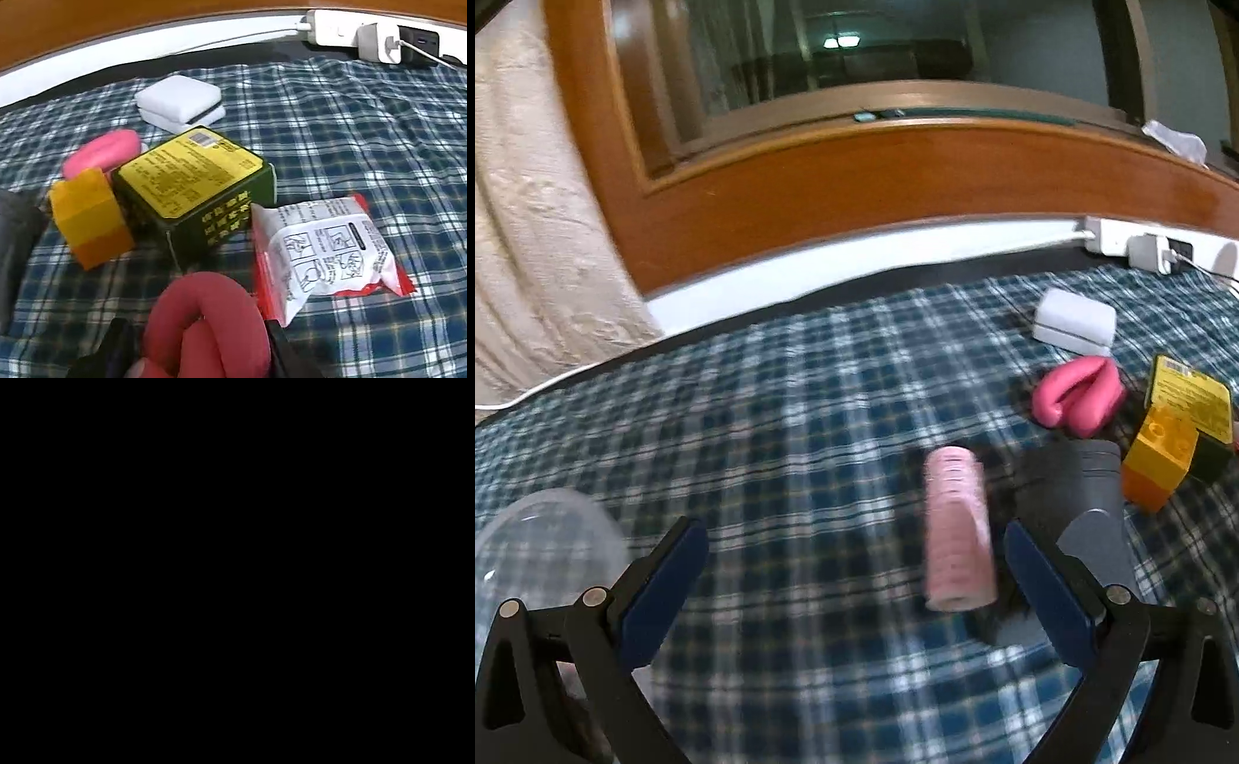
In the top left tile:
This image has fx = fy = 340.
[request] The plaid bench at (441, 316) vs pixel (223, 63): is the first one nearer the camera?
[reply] Yes
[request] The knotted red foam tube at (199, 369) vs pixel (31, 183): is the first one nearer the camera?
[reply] Yes
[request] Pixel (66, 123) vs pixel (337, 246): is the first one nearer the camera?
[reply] No
